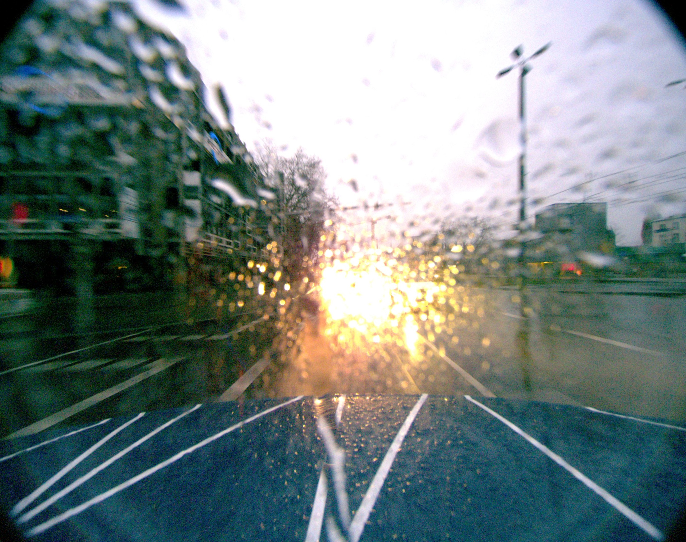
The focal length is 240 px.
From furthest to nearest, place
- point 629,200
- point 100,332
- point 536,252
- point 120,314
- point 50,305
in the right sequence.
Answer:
1. point 536,252
2. point 629,200
3. point 50,305
4. point 120,314
5. point 100,332

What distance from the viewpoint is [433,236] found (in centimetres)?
3019

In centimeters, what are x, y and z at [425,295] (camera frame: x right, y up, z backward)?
(381, -103, -1132)

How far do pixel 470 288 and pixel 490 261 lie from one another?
5546 centimetres

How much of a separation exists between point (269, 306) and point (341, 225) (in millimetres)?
25786

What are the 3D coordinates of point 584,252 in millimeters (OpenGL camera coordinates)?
(44924, 3901, -45011)

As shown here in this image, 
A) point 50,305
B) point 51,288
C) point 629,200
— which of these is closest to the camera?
point 50,305

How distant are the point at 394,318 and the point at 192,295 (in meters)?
15.9

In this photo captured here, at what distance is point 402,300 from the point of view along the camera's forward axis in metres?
11.6

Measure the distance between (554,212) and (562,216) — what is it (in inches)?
58.0

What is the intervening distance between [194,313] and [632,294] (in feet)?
65.9

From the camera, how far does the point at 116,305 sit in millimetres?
12890

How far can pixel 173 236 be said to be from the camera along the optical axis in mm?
18264

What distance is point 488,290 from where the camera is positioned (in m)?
17.0

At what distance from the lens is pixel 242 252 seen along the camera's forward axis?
98.9 feet

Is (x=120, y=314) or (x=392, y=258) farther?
(x=392, y=258)

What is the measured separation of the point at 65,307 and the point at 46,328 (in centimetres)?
636

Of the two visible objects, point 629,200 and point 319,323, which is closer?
point 319,323

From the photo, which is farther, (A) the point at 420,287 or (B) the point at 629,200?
(B) the point at 629,200

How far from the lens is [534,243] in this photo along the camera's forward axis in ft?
165

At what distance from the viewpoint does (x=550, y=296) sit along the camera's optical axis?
15410 mm

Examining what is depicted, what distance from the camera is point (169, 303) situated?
45.1ft

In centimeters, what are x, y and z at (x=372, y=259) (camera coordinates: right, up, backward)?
(817, 423, -7014)
